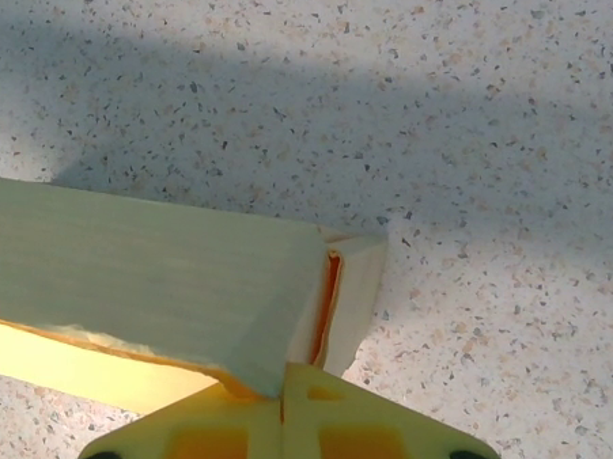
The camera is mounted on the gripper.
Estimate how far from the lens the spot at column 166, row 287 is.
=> approx. 93 millimetres
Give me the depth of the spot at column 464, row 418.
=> approx. 198 millimetres
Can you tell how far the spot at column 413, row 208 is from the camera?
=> approx. 204 millimetres
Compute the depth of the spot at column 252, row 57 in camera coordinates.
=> approx. 218 millimetres
